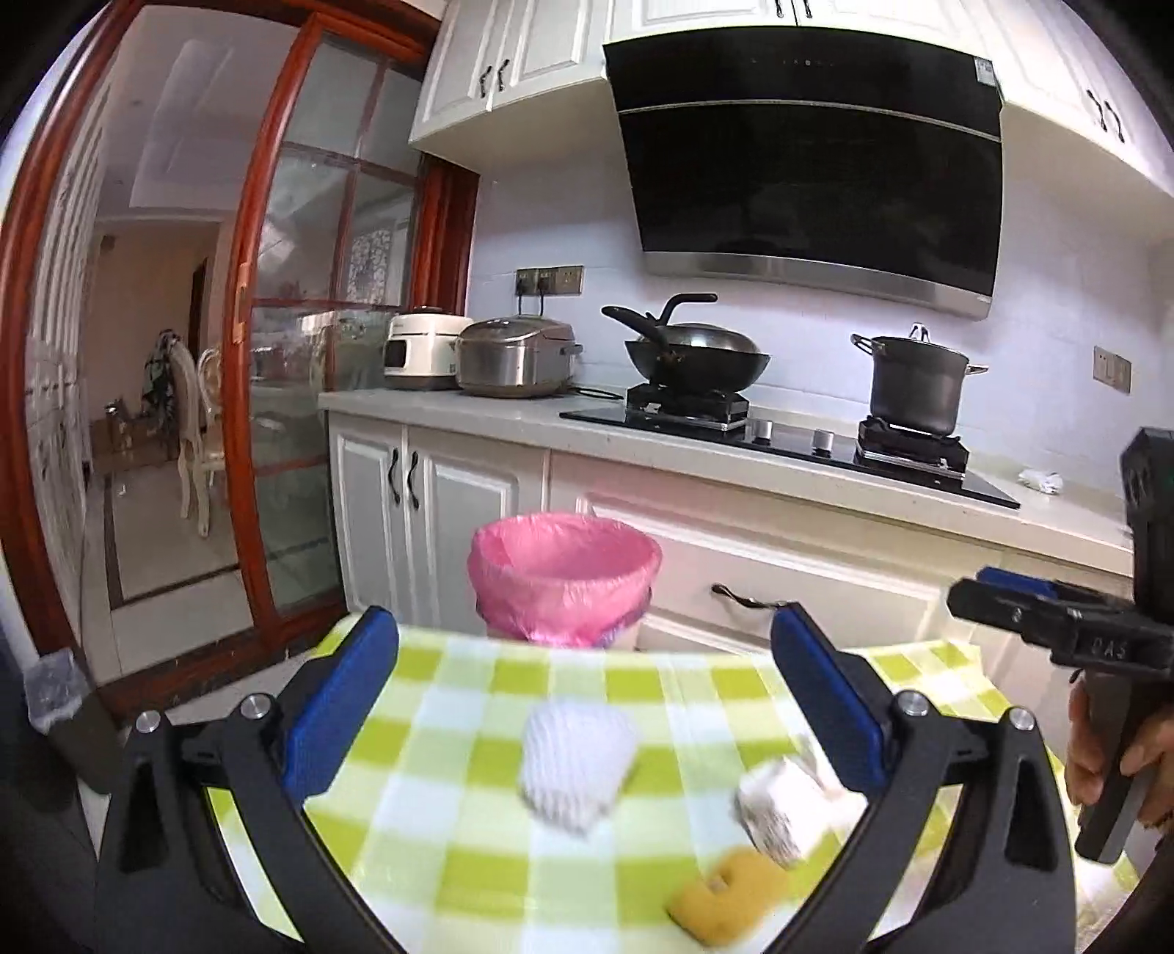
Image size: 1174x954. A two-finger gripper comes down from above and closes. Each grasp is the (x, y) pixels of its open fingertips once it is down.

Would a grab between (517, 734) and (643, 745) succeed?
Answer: Yes

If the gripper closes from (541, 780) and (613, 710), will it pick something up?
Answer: No

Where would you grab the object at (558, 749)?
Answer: [[517, 735], [643, 754]]

